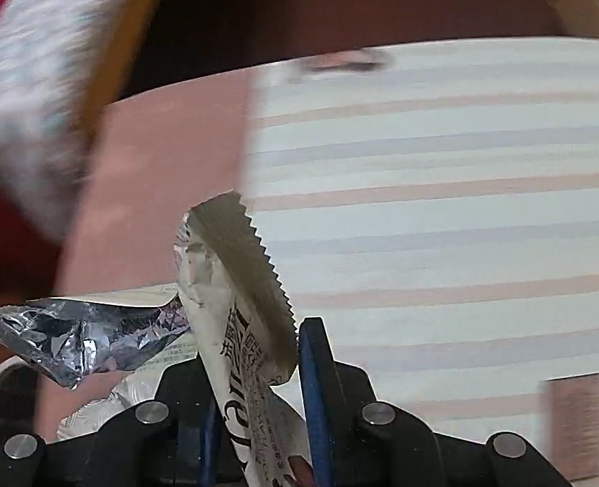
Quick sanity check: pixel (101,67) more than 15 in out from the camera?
yes
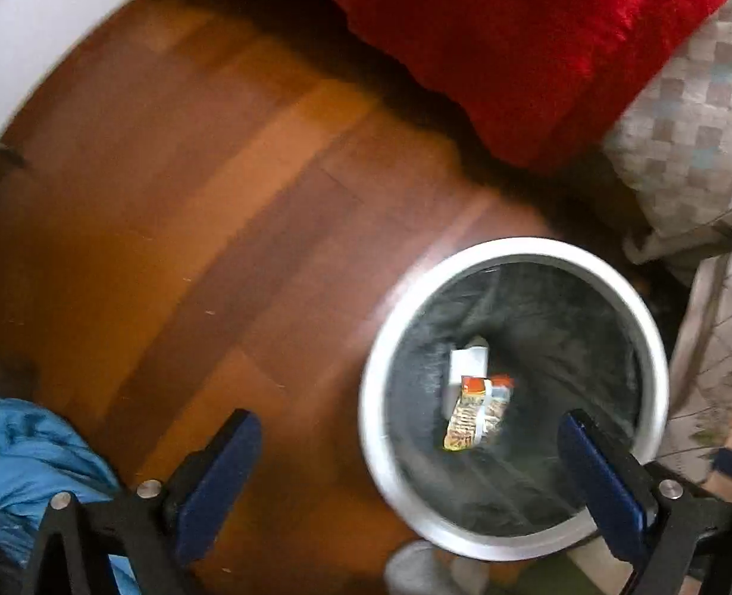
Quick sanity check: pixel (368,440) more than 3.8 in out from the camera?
yes
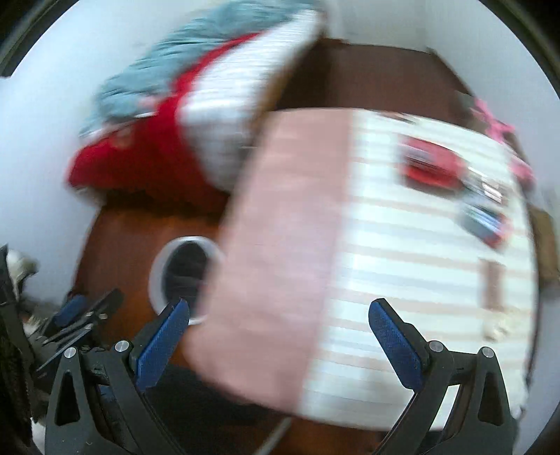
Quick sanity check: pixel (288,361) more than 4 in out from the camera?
yes
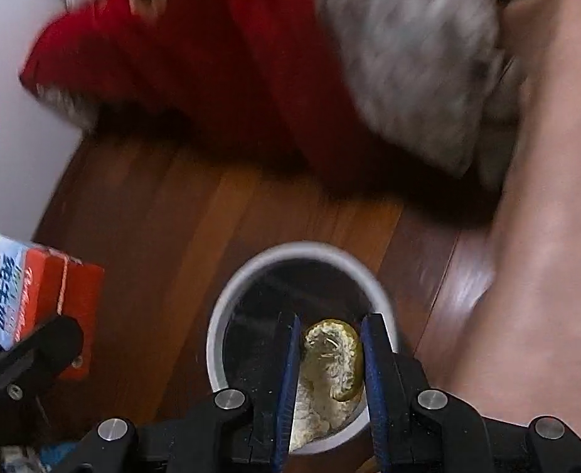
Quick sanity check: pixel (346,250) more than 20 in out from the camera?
yes
